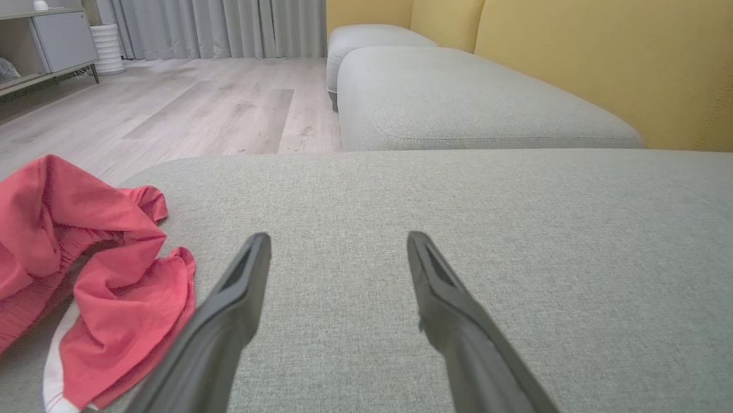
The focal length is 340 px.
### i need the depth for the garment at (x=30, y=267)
~169 millimeters

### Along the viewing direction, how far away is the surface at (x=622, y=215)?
~326 millimeters

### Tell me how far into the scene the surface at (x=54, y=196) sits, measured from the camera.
~192 millimeters

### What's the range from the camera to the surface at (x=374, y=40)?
~1818 millimeters

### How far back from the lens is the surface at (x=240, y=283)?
~80 millimeters

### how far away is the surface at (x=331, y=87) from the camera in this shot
~1880 millimeters

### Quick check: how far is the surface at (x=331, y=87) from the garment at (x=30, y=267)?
~1843 millimeters

